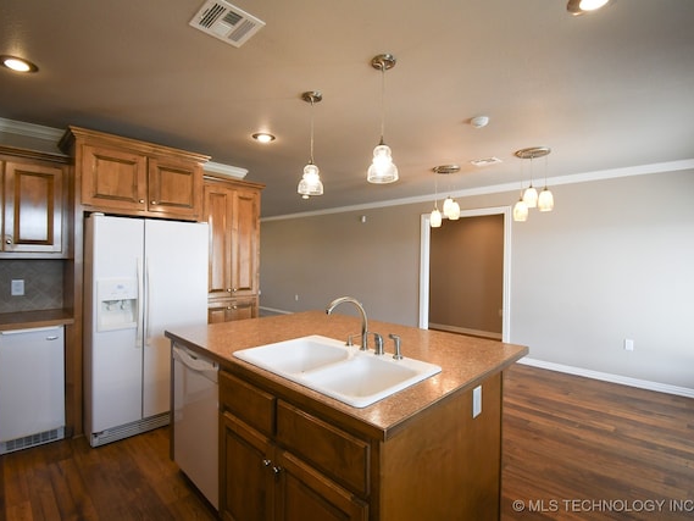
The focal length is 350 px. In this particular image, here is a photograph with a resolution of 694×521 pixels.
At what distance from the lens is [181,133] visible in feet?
9.44

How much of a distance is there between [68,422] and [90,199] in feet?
5.38

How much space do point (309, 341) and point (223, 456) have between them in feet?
2.26

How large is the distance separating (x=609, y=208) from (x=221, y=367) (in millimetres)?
4363

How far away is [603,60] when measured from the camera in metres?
1.79

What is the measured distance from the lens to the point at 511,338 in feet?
15.3

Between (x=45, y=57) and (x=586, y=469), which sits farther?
(x=586, y=469)

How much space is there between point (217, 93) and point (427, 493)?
236 cm

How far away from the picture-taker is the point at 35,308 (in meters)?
2.77

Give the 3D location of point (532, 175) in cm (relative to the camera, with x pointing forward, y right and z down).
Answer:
(414, 219, -101)

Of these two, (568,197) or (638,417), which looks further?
(568,197)

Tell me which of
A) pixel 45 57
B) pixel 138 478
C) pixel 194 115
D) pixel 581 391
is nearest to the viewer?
pixel 45 57

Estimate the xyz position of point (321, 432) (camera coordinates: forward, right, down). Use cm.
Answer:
(118, -9, 58)

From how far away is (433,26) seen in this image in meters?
1.54

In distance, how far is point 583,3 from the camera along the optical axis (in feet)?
4.49

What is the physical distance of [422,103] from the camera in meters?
2.29

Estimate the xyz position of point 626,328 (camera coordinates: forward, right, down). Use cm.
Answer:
(386, 307, 75)

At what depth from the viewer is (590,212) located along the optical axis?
4.07 meters

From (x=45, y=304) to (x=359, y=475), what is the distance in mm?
3064

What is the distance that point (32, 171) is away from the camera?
249cm

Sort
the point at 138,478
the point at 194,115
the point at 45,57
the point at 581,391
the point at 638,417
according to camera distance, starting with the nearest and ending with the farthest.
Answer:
the point at 45,57
the point at 138,478
the point at 194,115
the point at 638,417
the point at 581,391

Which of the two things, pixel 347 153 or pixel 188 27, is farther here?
pixel 347 153

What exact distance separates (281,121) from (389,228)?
3.65 meters
